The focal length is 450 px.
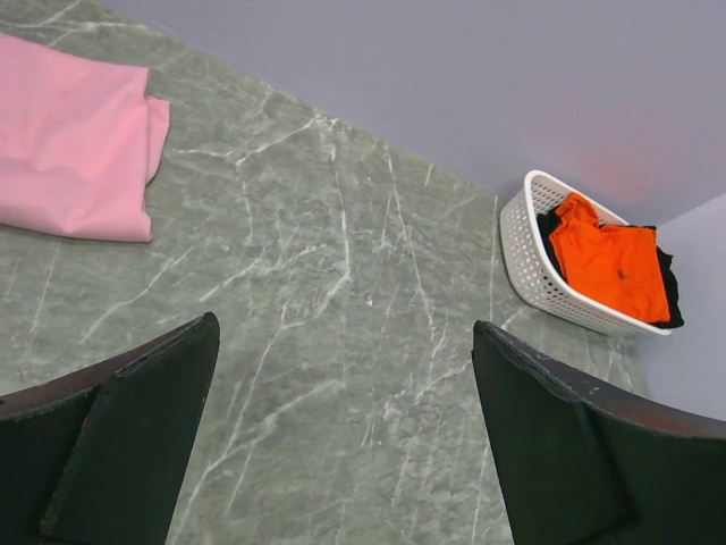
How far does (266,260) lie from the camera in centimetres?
47.8

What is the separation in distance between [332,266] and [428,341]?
0.499ft

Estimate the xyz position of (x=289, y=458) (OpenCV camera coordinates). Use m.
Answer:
(-0.065, 0.165, 0.401)

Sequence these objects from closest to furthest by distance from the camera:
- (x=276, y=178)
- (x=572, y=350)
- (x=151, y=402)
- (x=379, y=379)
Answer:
1. (x=151, y=402)
2. (x=379, y=379)
3. (x=276, y=178)
4. (x=572, y=350)

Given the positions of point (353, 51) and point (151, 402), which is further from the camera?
point (353, 51)

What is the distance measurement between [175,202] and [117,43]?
21.3 centimetres

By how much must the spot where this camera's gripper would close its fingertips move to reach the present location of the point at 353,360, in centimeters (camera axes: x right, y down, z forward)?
(-0.3, 7.4, 33.3)

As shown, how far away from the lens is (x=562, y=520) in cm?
8.3

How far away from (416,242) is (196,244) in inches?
11.96

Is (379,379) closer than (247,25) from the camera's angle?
Yes

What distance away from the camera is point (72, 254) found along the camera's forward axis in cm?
37.6

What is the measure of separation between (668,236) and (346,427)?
0.787m

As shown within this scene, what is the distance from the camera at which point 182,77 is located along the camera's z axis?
0.526 metres

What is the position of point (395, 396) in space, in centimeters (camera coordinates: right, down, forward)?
(3.8, 13.4, 49.1)

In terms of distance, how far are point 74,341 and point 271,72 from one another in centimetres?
42.0

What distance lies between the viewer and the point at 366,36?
0.554 meters

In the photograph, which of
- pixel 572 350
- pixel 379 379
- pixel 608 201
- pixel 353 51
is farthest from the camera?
pixel 608 201

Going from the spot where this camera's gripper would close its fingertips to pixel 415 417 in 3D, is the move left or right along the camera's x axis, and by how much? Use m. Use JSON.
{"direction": "right", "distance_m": 0.067}

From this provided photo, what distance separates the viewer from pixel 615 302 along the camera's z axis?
0.760m

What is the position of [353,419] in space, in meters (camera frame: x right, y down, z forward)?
(-0.008, 0.146, 0.451)

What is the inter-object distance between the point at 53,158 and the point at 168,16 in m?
0.259

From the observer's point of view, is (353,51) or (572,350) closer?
(353,51)

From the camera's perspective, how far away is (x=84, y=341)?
0.353 metres

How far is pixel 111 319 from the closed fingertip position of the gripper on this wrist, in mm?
302

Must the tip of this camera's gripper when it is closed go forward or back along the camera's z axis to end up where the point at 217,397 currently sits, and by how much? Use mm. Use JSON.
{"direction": "forward", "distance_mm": 240}

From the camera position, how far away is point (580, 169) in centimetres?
75.6

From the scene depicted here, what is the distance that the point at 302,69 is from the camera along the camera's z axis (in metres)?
0.592
